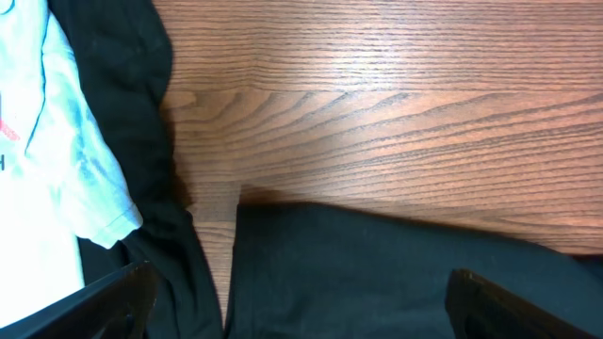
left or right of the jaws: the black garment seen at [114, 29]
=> Left.
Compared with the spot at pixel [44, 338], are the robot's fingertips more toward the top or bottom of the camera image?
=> Top.
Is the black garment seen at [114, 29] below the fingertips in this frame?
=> No.
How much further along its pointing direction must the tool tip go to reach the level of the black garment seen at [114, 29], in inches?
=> 7 in.
